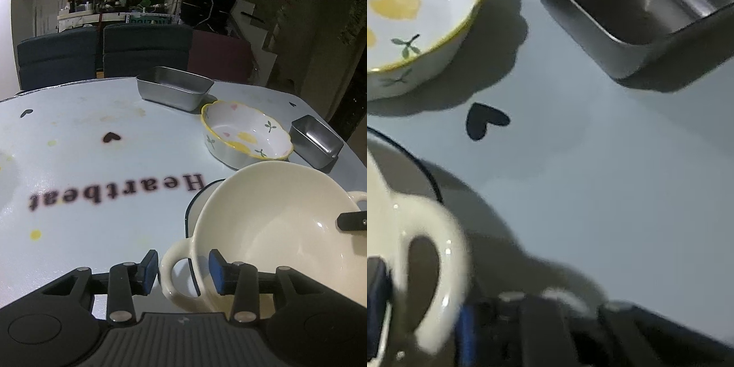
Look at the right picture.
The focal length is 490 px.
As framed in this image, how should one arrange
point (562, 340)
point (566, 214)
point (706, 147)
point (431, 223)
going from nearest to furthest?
point (562, 340) < point (431, 223) < point (566, 214) < point (706, 147)

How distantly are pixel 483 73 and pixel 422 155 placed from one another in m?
0.067

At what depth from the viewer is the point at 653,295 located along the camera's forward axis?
0.240 meters

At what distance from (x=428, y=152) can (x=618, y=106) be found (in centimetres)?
11.5

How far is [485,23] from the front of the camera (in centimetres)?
30.8

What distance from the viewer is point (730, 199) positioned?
271mm

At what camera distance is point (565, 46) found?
1.006 feet

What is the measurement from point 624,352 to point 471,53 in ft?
0.821

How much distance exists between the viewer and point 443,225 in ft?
0.440

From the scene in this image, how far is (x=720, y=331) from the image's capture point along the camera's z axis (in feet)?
0.773

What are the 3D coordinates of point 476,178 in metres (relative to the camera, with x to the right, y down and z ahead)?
(-0.039, -0.002, 0.256)

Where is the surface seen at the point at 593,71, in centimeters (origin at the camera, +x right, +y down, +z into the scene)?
(2.9, -6.9, 30.0)

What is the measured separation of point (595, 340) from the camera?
9.0 centimetres

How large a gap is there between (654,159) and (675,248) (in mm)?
53

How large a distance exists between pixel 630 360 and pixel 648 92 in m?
0.242

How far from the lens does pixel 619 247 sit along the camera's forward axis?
0.249 metres

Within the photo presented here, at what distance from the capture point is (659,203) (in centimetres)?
26.4

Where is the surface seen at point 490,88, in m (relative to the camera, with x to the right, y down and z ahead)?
(-0.034, -0.056, 0.284)

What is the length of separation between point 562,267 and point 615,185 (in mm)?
55

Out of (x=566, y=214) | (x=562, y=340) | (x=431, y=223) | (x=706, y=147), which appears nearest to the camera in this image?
(x=562, y=340)

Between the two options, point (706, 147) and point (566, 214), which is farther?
point (706, 147)

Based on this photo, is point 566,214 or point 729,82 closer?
point 566,214

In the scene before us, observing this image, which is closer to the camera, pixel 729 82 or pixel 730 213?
pixel 730 213
